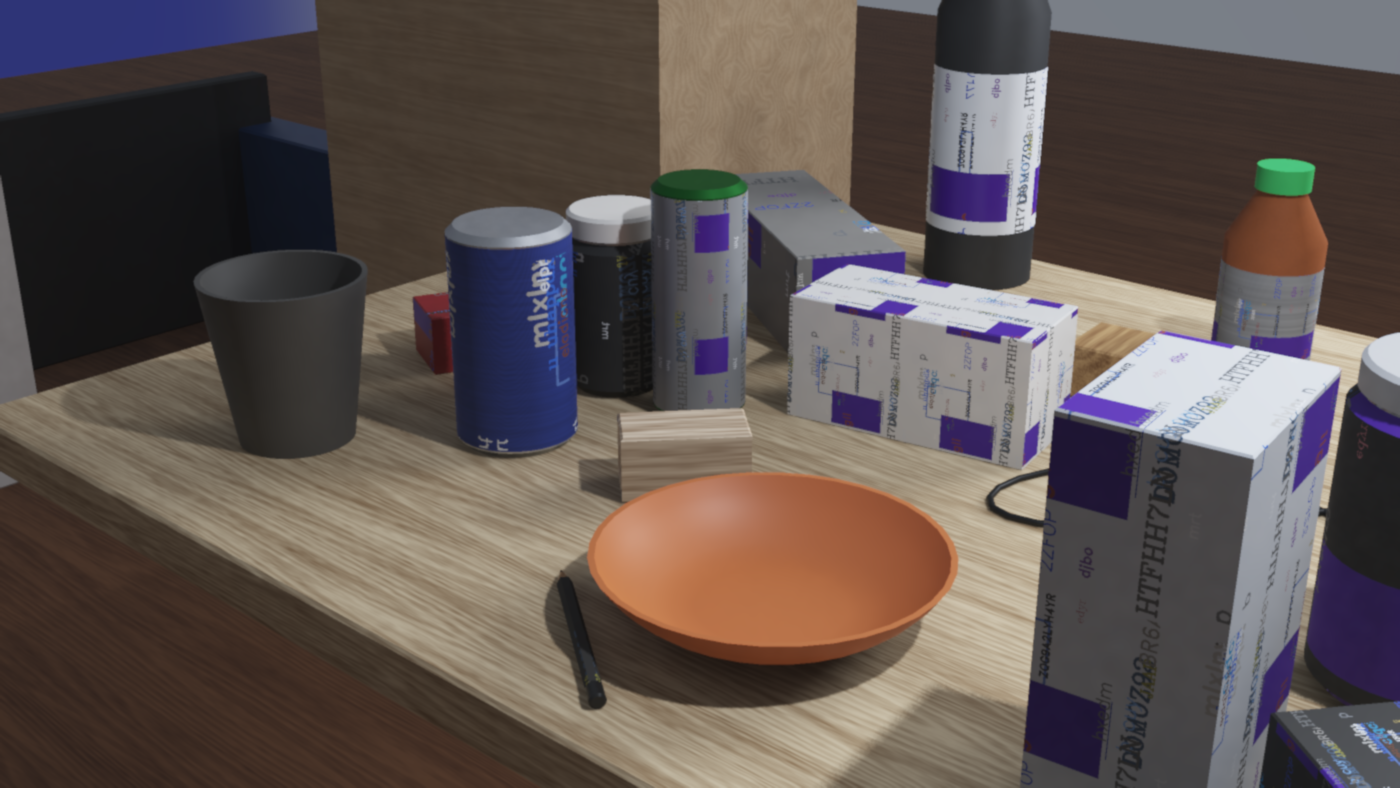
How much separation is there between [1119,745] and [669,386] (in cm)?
42.3

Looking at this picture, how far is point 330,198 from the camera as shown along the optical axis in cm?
267.9

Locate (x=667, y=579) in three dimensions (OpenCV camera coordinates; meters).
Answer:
(-0.015, 0.083, 0.721)

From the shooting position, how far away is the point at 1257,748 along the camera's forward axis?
1.813 feet

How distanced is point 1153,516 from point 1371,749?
0.097m

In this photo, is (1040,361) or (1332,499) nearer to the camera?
(1332,499)

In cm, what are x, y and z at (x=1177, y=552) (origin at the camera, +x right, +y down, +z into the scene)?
(14.4, 4.8, 48.6)

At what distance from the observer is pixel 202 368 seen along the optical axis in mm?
980

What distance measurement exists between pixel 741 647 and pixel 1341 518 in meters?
0.237

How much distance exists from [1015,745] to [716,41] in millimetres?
1226

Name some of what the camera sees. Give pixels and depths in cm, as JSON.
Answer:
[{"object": "jar", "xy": [612, 295], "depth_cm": 90.6}, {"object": "box", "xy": [1175, 565], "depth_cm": 48.8}]

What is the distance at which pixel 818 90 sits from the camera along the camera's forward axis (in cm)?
187.9

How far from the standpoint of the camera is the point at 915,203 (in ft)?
11.746

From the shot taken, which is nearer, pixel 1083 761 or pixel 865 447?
pixel 1083 761

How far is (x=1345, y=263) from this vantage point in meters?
3.173

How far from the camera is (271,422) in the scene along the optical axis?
0.845 metres

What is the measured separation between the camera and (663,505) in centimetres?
74.7

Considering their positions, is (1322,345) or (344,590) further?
(1322,345)
